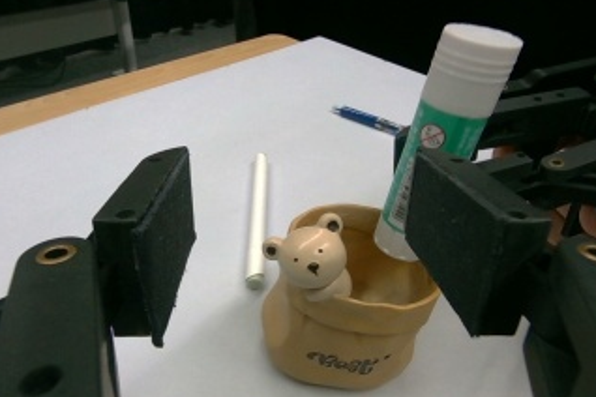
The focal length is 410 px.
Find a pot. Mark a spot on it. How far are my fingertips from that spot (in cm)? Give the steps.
Where the fingertips would meet: at (289, 179), depth ≈ 10.8 cm
Pot: at (343, 345), depth ≈ 19.0 cm
Ahead = object depth - fingertip depth = 19.0 - 10.8 = 8.2 cm
Right of the fingertips ≈ 2.9 cm
Down from the fingertips ≈ 7.4 cm
Total distance = √(ahead² + right² + down²) = √(8.2² + 2.9² + 7.4²) = 11.4 cm
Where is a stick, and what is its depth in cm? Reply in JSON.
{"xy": [445, 132], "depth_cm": 15.2}
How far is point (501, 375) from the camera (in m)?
0.232
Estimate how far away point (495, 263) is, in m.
0.075
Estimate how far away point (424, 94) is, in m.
0.154
